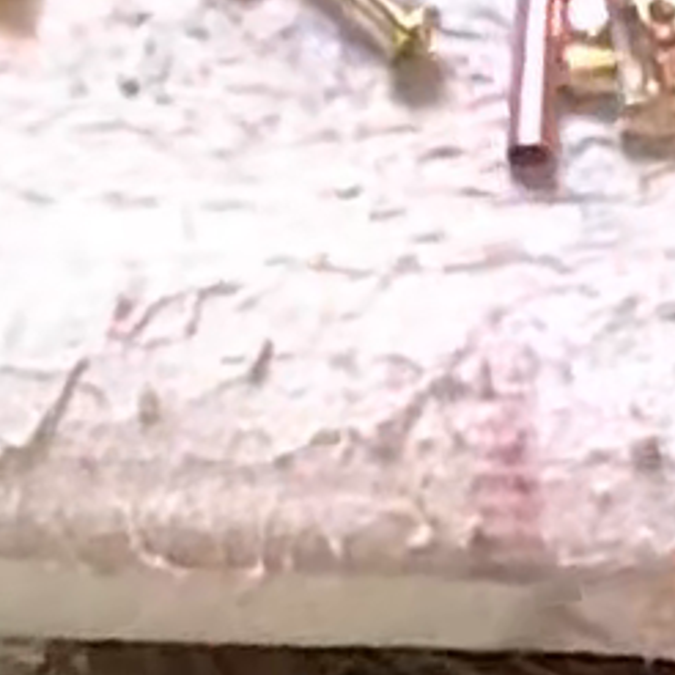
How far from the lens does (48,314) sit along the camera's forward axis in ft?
0.827

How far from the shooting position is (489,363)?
10.06 inches

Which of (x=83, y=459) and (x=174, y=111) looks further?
(x=174, y=111)

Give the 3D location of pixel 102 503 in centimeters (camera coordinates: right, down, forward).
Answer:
(-3.3, 2.3, 24.5)

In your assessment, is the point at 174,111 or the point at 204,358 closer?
the point at 204,358

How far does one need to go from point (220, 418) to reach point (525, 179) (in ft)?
0.213

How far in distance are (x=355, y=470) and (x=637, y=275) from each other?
5.3cm

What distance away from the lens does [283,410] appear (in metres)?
0.250

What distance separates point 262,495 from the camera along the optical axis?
0.247 m

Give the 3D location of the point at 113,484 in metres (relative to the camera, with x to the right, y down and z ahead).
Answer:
(-0.031, 0.020, 0.246)

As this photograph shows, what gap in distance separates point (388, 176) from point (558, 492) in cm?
5.7

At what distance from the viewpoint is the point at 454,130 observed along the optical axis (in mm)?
282

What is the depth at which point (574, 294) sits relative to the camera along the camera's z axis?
26.3 cm

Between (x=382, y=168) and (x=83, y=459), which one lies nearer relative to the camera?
(x=83, y=459)

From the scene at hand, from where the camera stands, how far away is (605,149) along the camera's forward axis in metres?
0.283

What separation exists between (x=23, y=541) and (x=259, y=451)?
3.5 centimetres

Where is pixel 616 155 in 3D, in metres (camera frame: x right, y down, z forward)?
(0.045, -0.029, 0.283)

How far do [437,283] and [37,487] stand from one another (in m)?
0.066

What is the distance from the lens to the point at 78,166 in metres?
0.269

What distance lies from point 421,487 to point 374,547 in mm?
11

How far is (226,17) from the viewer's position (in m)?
0.290
